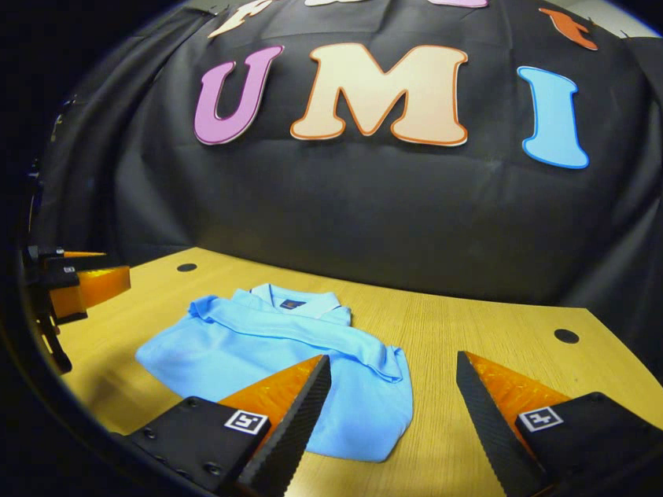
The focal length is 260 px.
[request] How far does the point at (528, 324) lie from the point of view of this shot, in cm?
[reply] 33.0 centimeters.
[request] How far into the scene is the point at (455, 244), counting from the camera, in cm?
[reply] 43.3 centimeters.
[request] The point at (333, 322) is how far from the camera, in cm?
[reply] 35.2 centimeters.
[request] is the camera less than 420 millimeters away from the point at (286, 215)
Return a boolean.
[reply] False
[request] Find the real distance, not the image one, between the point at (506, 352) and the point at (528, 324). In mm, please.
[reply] 117 millimeters.
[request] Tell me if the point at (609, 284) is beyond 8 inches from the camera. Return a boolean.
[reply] True
